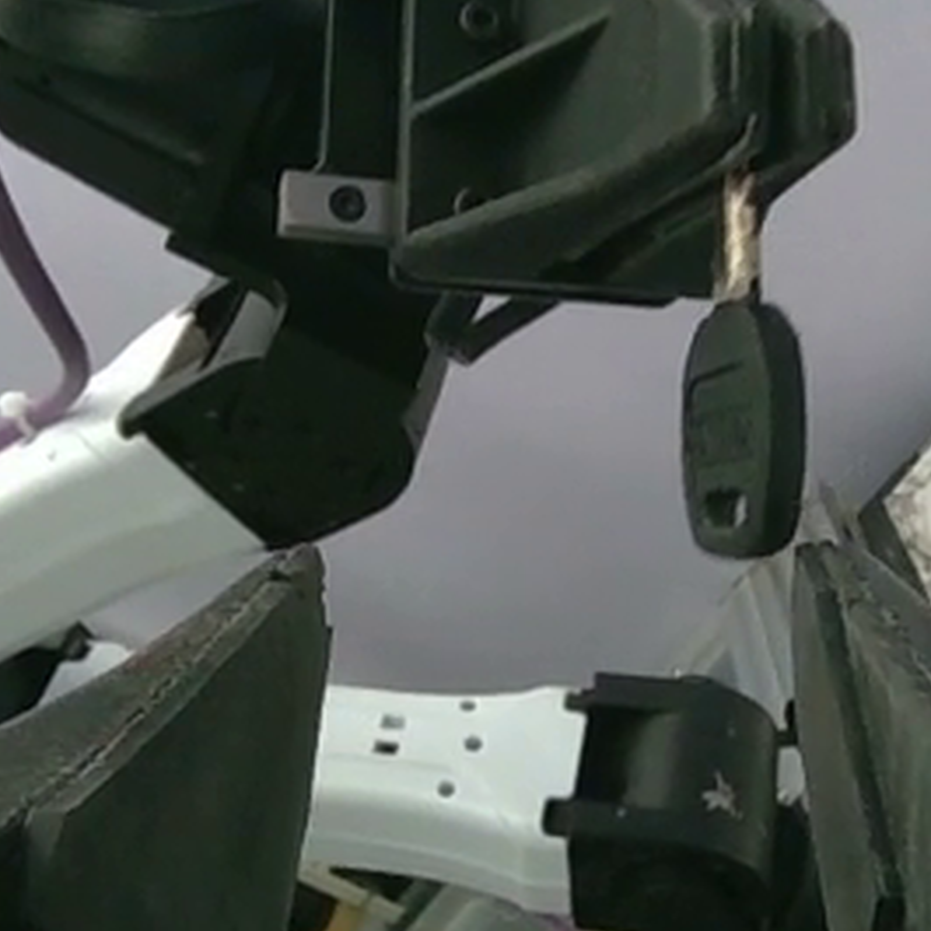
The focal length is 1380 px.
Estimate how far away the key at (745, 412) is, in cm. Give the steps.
Real size ≈ 4.3 cm
Endpoints: (745, 176), (745, 558)
Apparent size = 558 − 176 = 382 px
Distance = focal length × real size ÷ apparent size = 1380 × 4.3 ÷ 382 = 15.5 cm
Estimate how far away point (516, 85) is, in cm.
19.4
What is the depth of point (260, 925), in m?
0.12
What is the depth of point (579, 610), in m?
0.79
